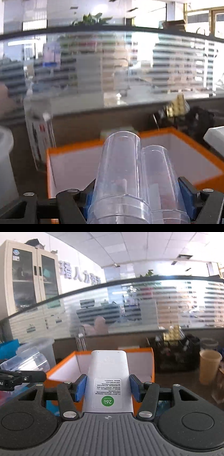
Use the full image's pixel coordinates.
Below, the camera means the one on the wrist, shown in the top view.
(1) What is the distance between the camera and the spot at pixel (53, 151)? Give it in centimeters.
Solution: 37.9cm.
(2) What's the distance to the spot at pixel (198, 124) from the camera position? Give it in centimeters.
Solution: I'd estimate 51.4cm.
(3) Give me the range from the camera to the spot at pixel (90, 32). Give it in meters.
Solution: The camera is 0.462m from the spot at pixel (90, 32).
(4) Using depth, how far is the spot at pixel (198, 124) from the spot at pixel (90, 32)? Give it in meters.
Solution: About 0.375m apart.
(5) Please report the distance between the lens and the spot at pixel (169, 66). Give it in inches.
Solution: About 21.9in from the camera.
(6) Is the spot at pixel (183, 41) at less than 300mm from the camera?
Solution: No
